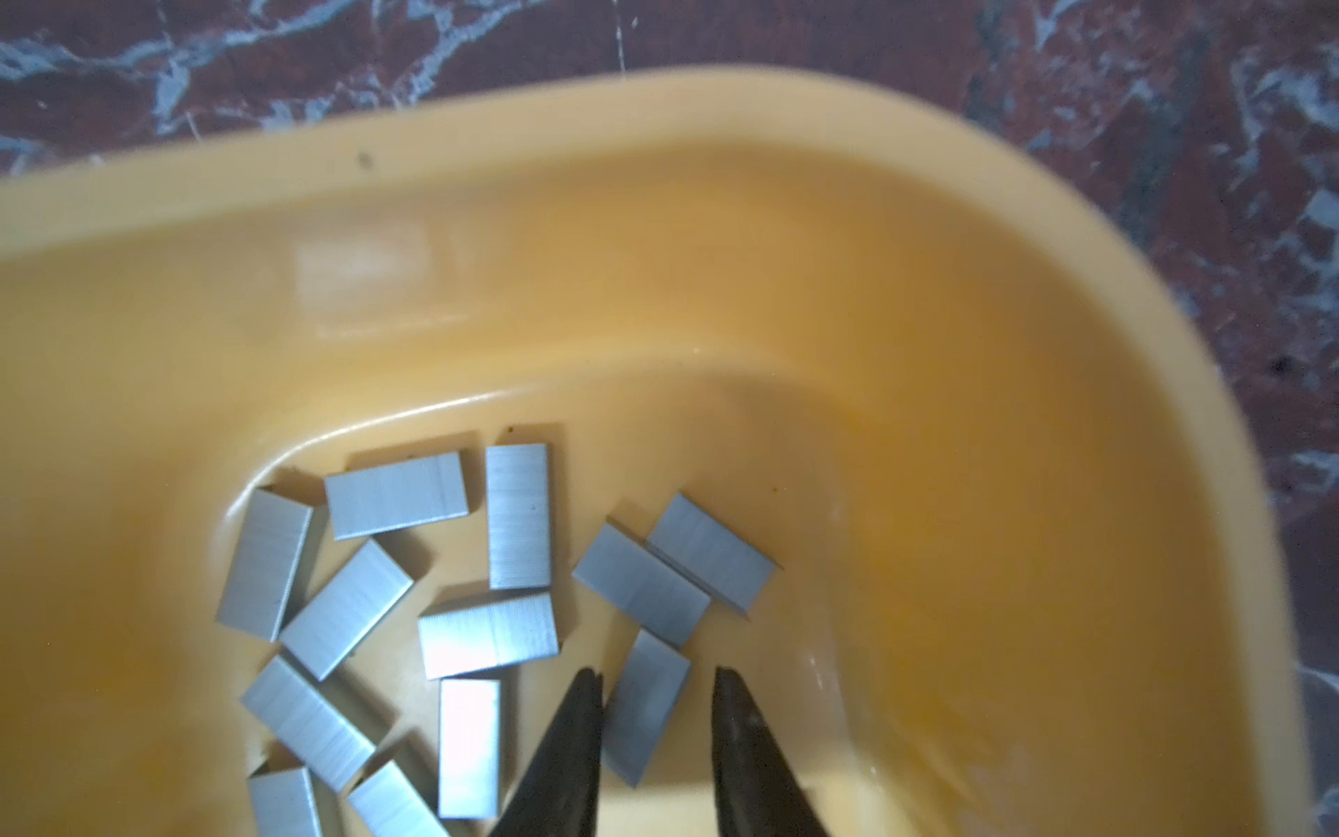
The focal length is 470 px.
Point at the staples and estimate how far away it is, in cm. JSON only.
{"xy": [486, 631], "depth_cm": 9.6}
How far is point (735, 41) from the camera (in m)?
0.103
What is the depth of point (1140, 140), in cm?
10.8
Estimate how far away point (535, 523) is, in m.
0.096
